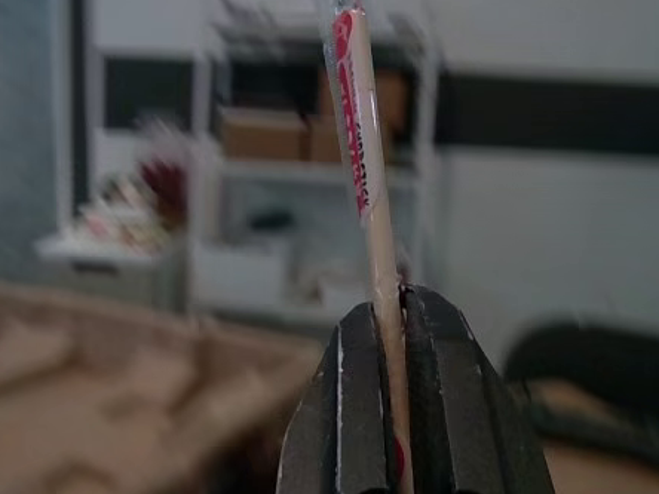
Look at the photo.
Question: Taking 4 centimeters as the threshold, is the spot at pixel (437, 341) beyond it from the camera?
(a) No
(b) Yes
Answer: b

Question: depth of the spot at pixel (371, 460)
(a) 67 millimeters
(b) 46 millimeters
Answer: a

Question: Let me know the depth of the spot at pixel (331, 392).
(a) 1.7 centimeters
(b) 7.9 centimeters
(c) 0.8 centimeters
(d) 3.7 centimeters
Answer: b

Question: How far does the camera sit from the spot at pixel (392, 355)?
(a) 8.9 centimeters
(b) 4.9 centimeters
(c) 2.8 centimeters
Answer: a

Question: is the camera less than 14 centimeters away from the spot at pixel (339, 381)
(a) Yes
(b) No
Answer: a

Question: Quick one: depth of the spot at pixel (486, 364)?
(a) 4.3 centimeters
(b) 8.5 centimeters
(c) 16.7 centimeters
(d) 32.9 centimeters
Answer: b

